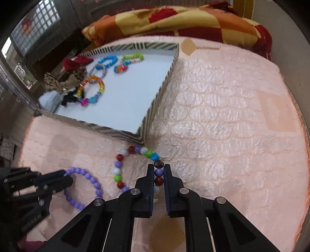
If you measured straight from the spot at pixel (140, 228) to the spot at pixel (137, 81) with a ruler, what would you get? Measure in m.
About 0.227 m.
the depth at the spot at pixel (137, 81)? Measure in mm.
That's 198 mm.
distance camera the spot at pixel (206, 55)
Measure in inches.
Somewhere near 8.7 in.
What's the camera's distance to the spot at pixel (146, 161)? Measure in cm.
Roughly 14.2 cm from the viewpoint.
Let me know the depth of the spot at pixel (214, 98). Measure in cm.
16.9 cm from the camera.
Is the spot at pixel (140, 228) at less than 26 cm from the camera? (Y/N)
Y
